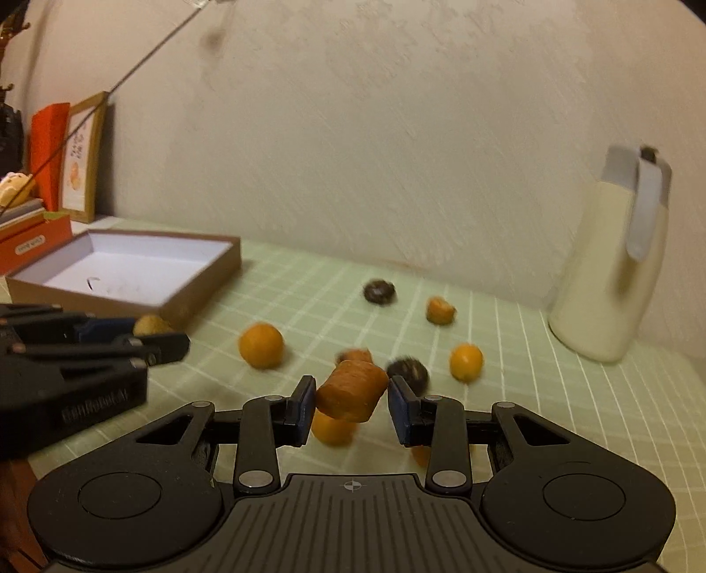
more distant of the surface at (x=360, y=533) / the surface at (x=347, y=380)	surface at (x=347, y=380)
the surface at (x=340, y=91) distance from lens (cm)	43.7
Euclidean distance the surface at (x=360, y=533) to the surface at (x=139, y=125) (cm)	85.3
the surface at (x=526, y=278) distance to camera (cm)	46.7
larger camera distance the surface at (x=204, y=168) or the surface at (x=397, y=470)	surface at (x=204, y=168)
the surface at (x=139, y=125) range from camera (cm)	56.5
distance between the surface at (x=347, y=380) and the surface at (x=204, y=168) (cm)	60.0
